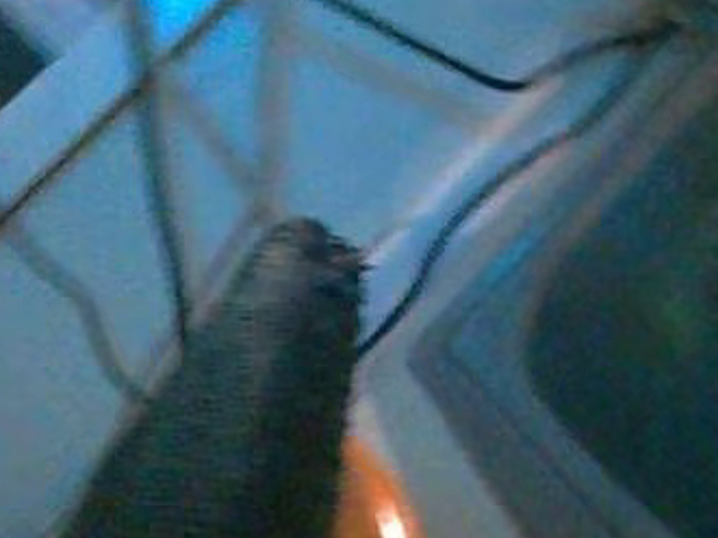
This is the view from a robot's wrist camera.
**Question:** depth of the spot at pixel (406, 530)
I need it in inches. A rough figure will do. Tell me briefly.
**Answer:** Roughly 9 inches.

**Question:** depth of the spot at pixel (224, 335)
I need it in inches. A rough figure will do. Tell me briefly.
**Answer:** Roughly 3 inches.

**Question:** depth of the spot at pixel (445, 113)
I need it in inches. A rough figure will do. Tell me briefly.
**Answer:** Roughly 21 inches.

